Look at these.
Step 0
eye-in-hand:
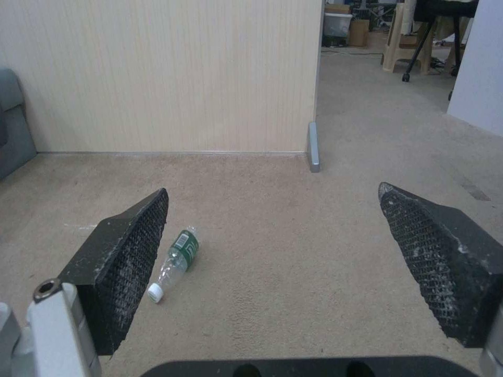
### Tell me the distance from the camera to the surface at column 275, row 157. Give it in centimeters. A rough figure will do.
108cm

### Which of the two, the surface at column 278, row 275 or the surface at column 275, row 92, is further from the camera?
The surface at column 275, row 92

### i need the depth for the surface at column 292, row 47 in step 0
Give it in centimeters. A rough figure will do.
96cm

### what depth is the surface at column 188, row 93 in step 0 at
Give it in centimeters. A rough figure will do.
103cm

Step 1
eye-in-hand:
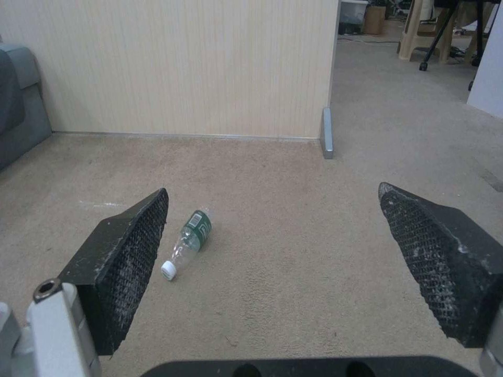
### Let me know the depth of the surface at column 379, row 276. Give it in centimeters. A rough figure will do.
56cm

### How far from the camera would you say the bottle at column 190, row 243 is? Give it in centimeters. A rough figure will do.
63cm

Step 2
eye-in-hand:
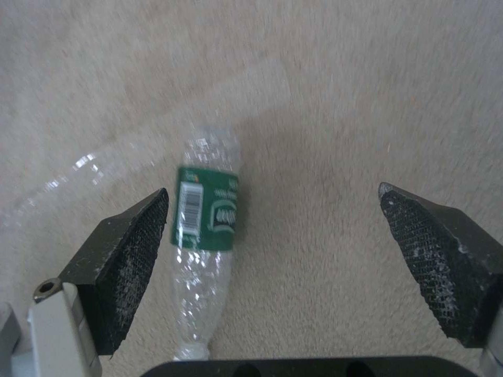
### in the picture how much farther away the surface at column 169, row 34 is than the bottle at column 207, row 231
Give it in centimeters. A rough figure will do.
10cm

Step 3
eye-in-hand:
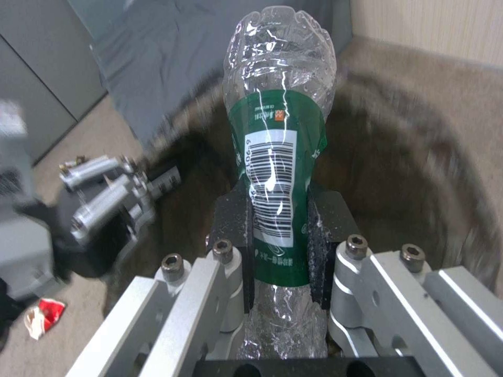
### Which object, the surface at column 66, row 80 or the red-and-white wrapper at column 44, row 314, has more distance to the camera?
The surface at column 66, row 80

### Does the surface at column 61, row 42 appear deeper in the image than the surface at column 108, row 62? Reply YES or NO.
YES

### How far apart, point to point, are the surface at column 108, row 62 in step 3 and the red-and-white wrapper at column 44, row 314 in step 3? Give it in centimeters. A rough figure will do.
75cm

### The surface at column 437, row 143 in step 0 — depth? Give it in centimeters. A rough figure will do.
113cm

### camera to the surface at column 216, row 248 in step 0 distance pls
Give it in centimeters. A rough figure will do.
69cm

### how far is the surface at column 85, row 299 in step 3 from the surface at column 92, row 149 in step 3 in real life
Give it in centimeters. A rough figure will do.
86cm

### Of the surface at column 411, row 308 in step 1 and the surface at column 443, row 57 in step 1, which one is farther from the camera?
The surface at column 443, row 57 in step 1

